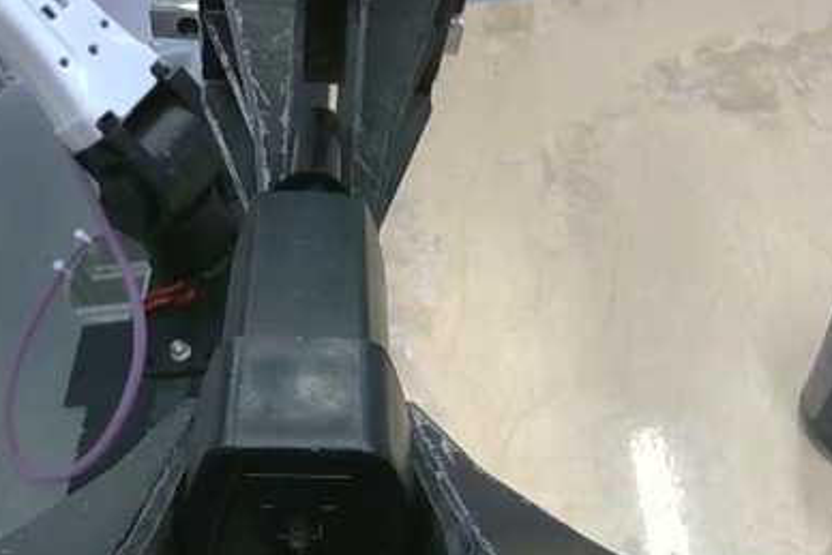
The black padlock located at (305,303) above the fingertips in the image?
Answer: yes
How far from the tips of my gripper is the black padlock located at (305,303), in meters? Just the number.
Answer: 0.048
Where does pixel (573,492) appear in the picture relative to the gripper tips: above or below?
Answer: below
